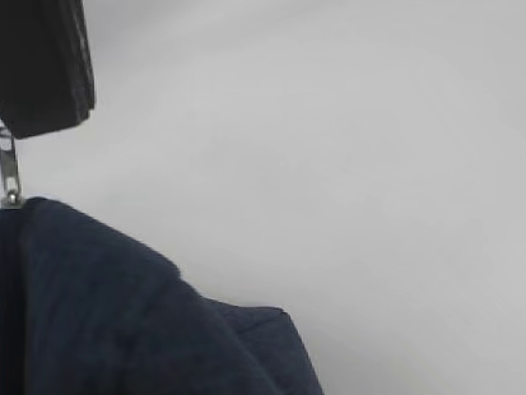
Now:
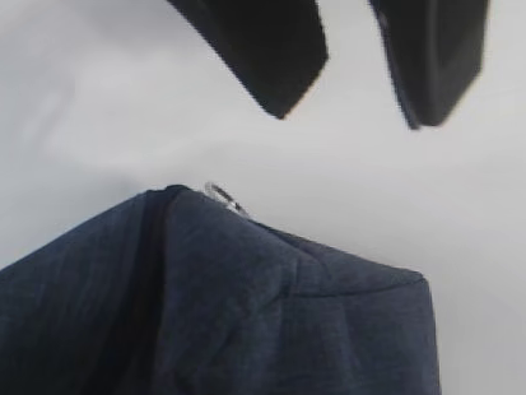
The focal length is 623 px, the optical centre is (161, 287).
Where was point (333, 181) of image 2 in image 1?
[207, 209]
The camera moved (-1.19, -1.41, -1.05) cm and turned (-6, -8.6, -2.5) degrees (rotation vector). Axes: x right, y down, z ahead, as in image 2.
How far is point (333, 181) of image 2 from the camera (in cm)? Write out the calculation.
Match in image 1: (207, 209)
Lens distortion: small
Without the rotation = (207, 209) rotated by (6, 8.6, 2.5) degrees = (310, 143)
Disparity in y = 143 - 181 = -38 px
Pixels from centre = 143 - 287 = -144 px
Depth = (focal length * move down - pixels from centre * move ahead) / disparity = (623 * (-1.41) - (-144) * (-1.05)) / (-38) = (-878.43 - 151.2) / (-38) = -1029.63 / (-38) = 27.1 cm
